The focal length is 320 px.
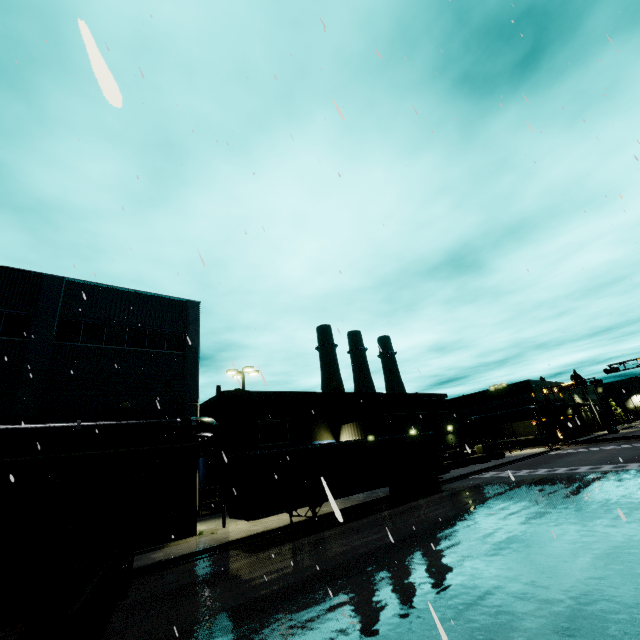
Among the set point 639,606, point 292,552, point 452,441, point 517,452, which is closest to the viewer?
point 639,606

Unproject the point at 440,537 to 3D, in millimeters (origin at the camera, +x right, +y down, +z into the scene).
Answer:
(4516, 8151, 11992)

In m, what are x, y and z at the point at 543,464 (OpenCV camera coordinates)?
(20.75, 13.41, 29.70)

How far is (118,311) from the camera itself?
20.4m

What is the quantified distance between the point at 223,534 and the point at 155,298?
603 inches

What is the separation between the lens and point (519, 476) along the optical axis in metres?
24.4

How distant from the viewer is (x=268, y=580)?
33.3ft

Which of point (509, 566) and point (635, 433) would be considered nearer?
point (509, 566)

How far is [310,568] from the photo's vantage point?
10.7 m

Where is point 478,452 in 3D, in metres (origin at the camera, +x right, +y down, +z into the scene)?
(19.74, 16.50, 39.84)

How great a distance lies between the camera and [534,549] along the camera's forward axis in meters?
9.46

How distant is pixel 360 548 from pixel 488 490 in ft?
41.3

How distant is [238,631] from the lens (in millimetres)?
7219

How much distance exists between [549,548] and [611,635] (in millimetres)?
4758

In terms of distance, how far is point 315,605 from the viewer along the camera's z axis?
26.0 ft

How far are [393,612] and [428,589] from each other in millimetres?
1379

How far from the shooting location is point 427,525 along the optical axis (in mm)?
14008

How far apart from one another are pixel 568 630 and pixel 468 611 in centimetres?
176

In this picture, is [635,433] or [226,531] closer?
[226,531]

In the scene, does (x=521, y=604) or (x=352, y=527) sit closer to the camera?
(x=521, y=604)

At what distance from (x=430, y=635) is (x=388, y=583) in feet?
9.32

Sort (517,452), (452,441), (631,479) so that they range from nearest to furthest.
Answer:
(631,479)
(452,441)
(517,452)

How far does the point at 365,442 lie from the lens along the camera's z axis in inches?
781
